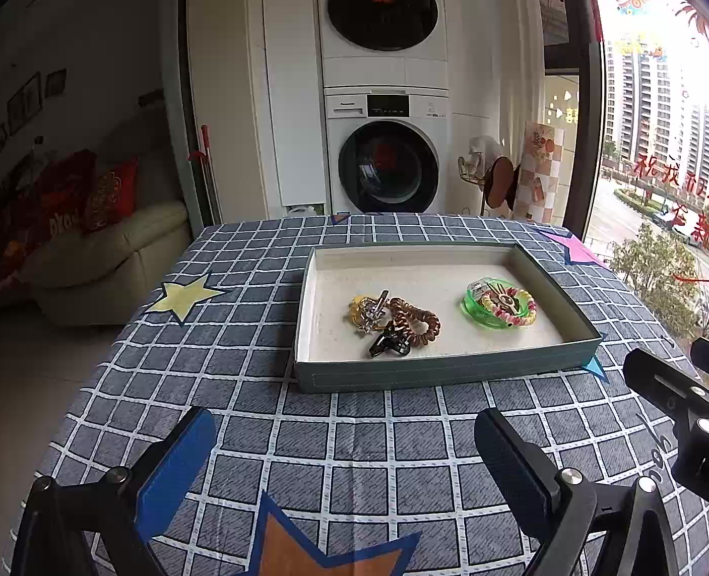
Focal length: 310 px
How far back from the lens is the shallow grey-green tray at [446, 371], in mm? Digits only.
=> 233
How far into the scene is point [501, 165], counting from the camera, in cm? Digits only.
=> 116.0
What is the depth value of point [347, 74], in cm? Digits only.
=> 120.5
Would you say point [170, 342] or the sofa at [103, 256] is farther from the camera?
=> sofa at [103, 256]
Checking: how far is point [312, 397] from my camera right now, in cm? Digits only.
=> 23.9
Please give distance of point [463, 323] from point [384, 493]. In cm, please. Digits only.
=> 19.3
